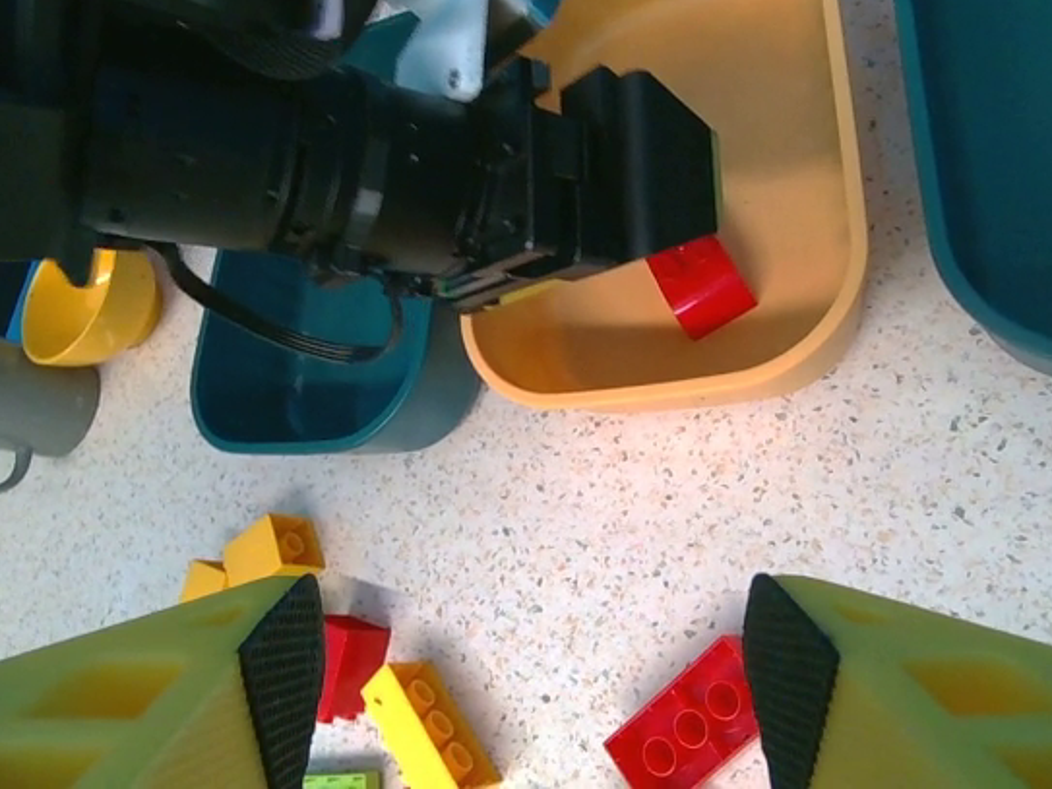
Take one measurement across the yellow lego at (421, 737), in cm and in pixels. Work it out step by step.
True size: about 3.4 cm
Edge pixels: (393, 755), (461, 713)
Size in pixels = sqrt((461 - 393)^2 + (755 - 713)^2) = 80 px
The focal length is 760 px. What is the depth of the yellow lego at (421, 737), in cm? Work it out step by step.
Distance = focal length * true size / size in pixels = 760 * 3.4 / 80 = 32.3 cm
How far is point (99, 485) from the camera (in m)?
0.542
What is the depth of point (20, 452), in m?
0.546
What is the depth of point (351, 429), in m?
0.426
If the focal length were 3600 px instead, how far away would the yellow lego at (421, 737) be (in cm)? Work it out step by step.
Distance = focal length * true size / size in pixels = 3600 * 3.4 / 80 = 153.0 cm
